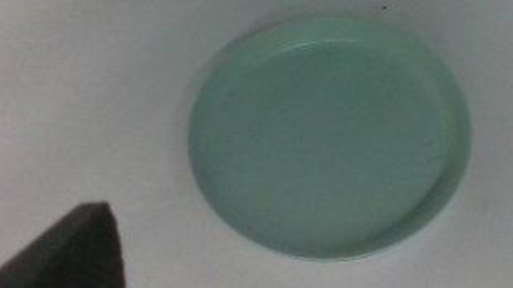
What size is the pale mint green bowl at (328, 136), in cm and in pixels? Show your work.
True span ≈ 18.8 cm
Edge pixels: (189, 139), (469, 139)
Span in the image = 469 - 189 = 280 px
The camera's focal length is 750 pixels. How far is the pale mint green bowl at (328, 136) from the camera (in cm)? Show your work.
Depth = focal length * true span / span in the image = 750 * 18.8 / 280 = 50.4 cm
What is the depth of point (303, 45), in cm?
56.4
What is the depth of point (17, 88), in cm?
56.8
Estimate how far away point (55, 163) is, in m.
0.526
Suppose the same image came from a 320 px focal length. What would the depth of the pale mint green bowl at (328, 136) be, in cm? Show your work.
Depth = focal length * true span / span in the image = 320 * 18.8 / 280 = 21.5 cm
